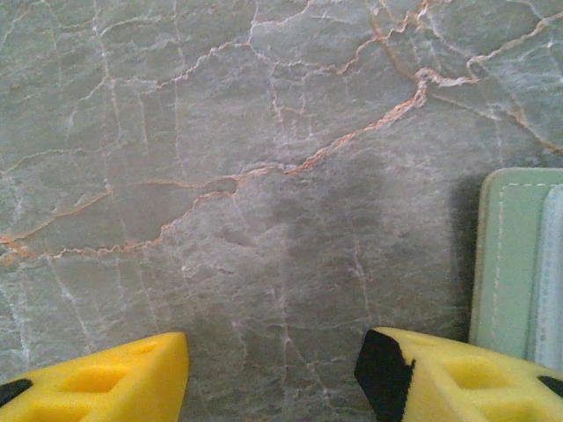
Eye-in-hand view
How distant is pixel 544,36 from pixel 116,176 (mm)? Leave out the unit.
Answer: 115
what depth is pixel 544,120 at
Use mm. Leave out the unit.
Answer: 83
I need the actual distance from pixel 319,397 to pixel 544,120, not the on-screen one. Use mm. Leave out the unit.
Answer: 90
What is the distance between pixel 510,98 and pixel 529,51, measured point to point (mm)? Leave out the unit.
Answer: 12
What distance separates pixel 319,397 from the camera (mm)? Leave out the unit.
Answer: 92
